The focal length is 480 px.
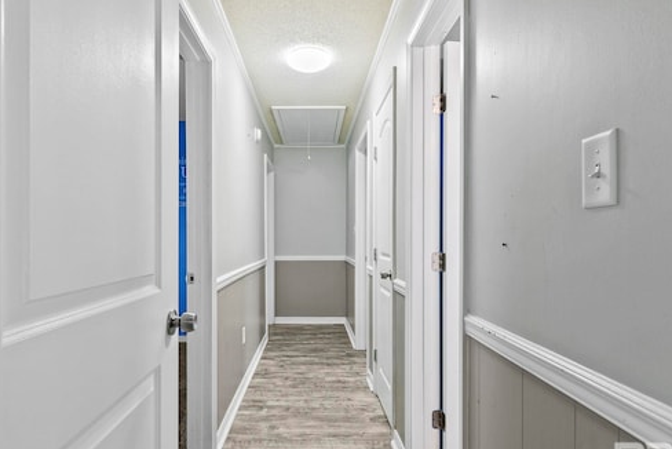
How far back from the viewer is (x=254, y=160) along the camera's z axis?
400 cm

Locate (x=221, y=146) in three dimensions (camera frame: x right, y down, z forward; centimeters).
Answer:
(-62, -42, 259)

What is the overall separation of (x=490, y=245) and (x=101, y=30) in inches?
38.9

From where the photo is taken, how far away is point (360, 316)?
4626 millimetres

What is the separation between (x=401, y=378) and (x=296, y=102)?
2.73m

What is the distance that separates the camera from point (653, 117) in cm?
69

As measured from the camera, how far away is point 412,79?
2178mm

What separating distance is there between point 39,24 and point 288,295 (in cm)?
547

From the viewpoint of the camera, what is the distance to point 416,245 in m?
2.15

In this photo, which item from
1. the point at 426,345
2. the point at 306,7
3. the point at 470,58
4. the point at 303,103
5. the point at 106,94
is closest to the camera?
the point at 106,94

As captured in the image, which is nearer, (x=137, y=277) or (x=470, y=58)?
(x=137, y=277)

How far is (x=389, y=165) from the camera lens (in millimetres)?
2852

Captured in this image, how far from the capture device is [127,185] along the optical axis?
0.89 metres

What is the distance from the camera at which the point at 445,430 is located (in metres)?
2.11

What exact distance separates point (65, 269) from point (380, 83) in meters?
2.75

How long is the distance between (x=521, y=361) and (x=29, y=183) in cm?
96

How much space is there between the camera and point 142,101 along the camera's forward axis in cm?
97

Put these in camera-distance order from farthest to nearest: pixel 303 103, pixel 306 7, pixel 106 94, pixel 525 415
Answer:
1. pixel 303 103
2. pixel 306 7
3. pixel 525 415
4. pixel 106 94

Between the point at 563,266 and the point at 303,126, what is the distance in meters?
4.31

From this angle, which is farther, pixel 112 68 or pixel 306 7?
pixel 306 7

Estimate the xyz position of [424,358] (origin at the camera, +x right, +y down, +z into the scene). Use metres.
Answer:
(0.39, 0.59, 2.14)

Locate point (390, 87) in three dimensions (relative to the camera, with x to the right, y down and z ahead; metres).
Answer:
(0.30, -0.76, 2.73)
